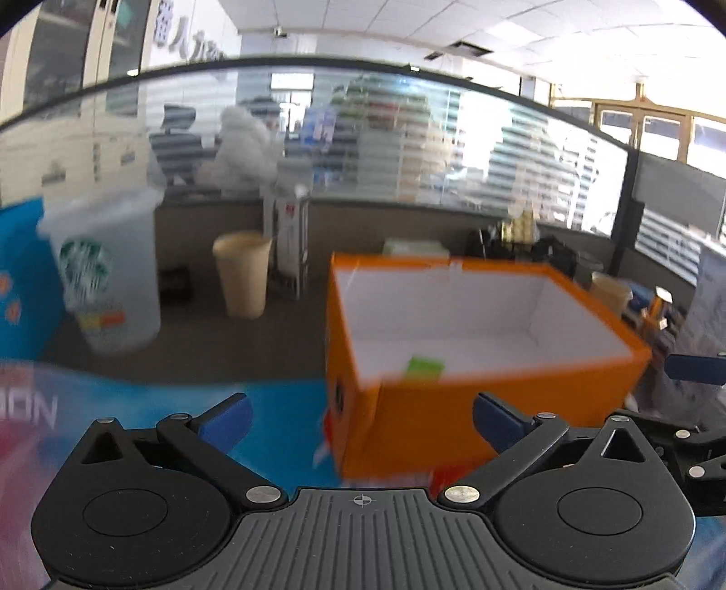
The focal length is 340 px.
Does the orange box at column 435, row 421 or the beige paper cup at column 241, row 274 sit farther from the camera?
the beige paper cup
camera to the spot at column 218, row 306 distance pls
443 millimeters
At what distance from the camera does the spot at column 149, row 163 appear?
405 millimeters
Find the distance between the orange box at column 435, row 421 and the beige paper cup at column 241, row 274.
290 millimeters
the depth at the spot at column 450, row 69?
4150 millimeters
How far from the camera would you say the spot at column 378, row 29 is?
3327 millimeters
